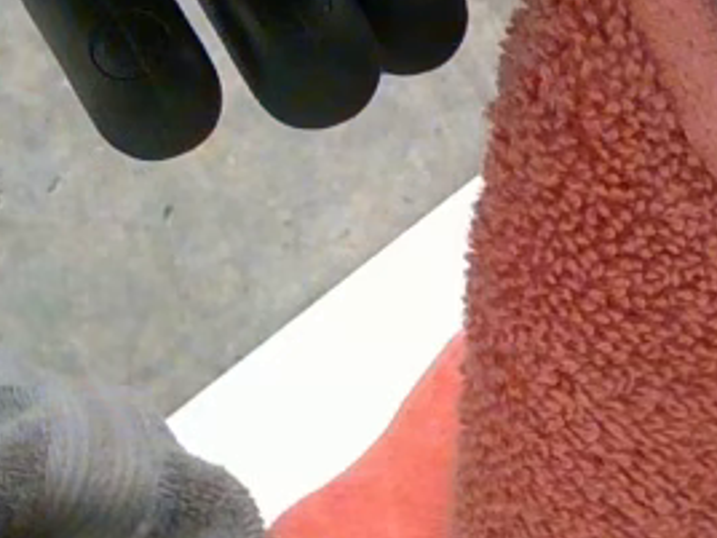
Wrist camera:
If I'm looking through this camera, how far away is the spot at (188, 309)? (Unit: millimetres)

I'd say 643mm.

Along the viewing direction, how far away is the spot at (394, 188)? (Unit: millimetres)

Around 660mm.

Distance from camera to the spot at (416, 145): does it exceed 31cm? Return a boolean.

True

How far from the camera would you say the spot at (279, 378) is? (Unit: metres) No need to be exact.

Approximately 0.59m.

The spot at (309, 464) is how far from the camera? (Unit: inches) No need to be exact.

About 19in from the camera.

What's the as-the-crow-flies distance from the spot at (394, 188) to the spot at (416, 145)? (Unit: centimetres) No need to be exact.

Around 3cm, point to point.

